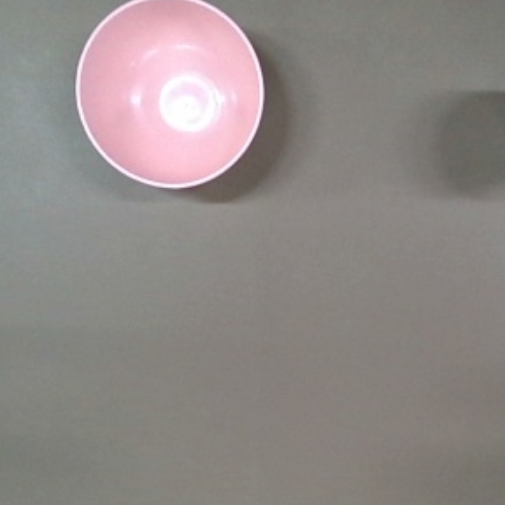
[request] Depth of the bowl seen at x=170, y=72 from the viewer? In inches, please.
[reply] around 20.7 in
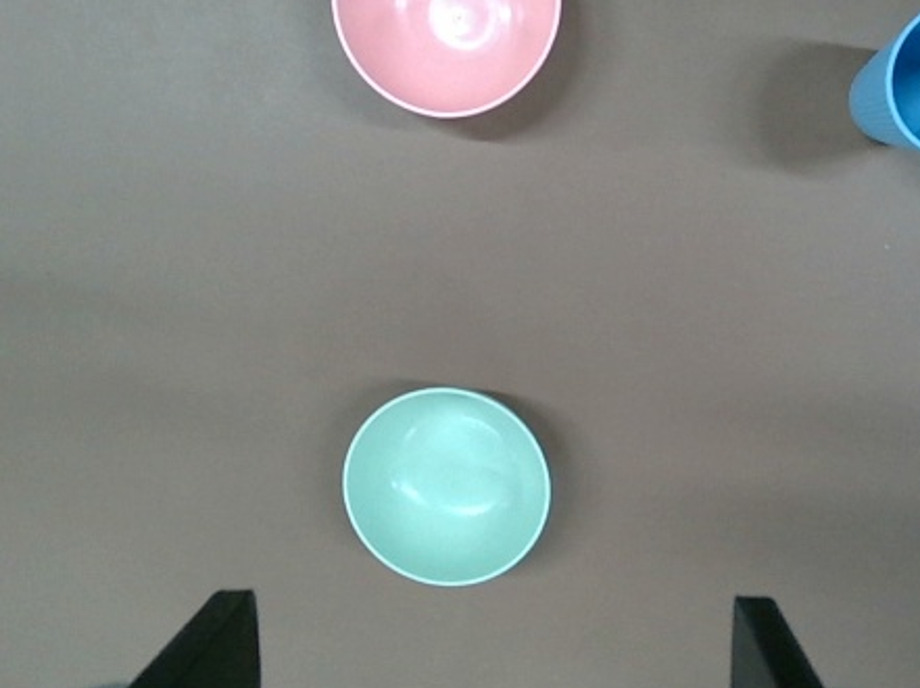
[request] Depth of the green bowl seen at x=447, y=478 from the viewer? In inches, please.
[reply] around 22.7 in
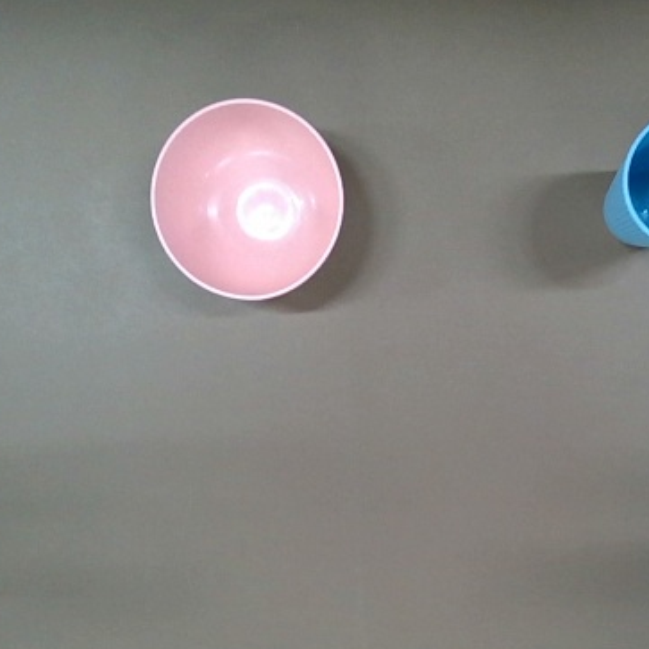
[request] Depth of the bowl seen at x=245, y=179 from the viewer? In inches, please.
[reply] around 20.4 in
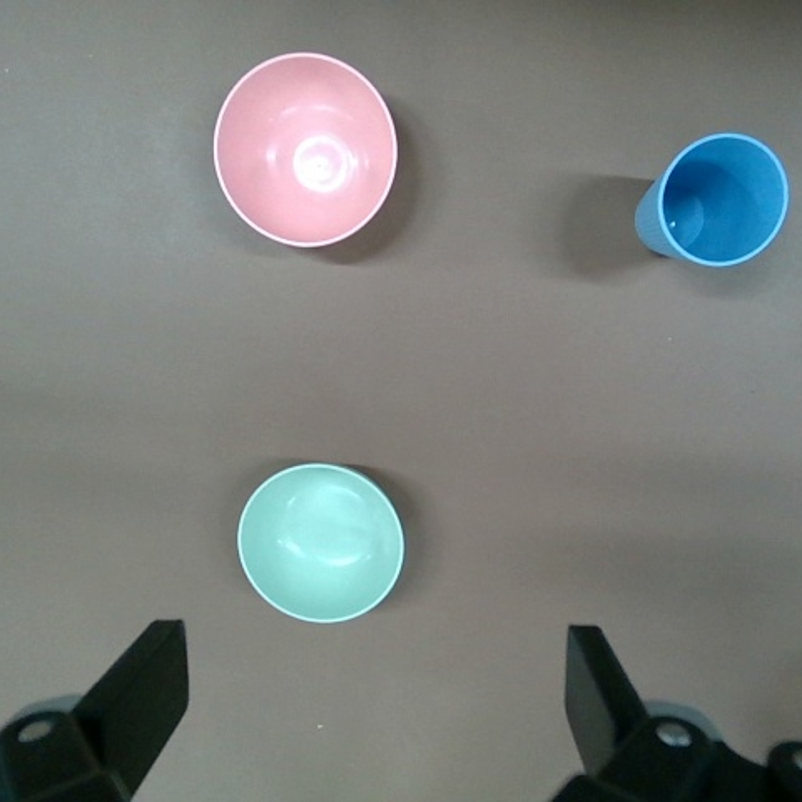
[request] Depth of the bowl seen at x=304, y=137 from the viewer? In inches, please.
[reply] around 20.1 in
